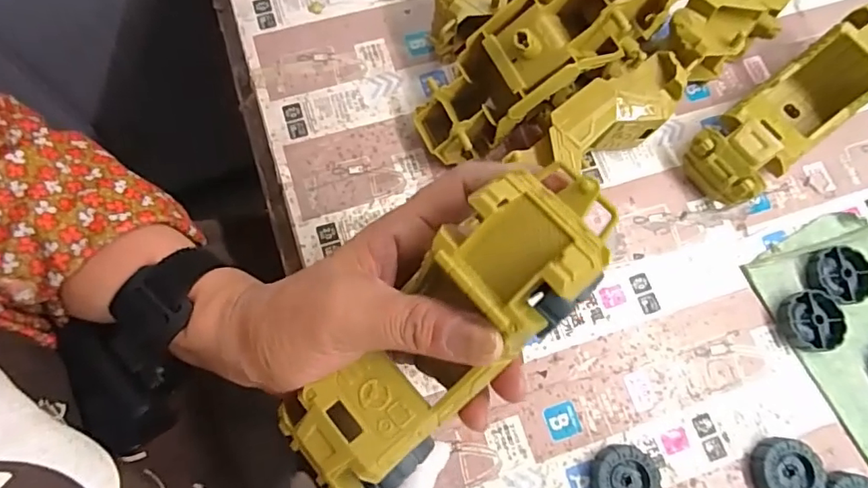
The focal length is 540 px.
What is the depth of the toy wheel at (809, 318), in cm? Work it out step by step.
Opposite edges: (774, 320), (846, 321)
Physical span ≈ 4.7 cm
Span in the image = √((846 - 774)² + (321 - 320)²) = 72 px
Distance = focal length · physical span / span in the image = 540 · 4.7 / 72 = 35.2 cm
